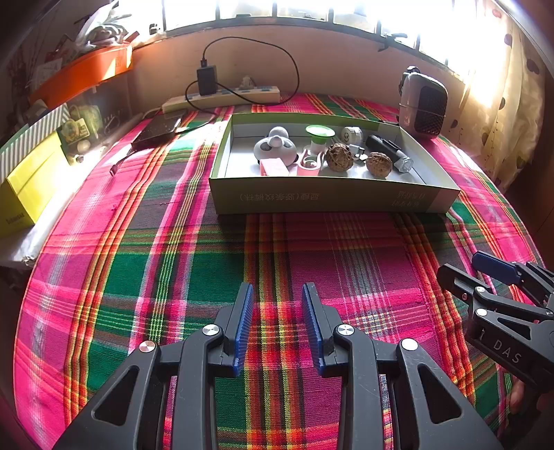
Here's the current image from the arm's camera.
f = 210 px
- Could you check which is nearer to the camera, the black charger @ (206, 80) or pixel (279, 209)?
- pixel (279, 209)
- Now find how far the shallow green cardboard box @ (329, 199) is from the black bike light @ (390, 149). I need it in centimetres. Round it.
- 14 centimetres
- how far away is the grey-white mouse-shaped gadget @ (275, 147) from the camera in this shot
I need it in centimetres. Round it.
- 20 centimetres
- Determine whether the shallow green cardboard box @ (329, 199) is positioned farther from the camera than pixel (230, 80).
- no
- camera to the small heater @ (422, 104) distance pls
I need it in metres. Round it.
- 0.26 metres
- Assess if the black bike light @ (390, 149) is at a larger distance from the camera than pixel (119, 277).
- yes
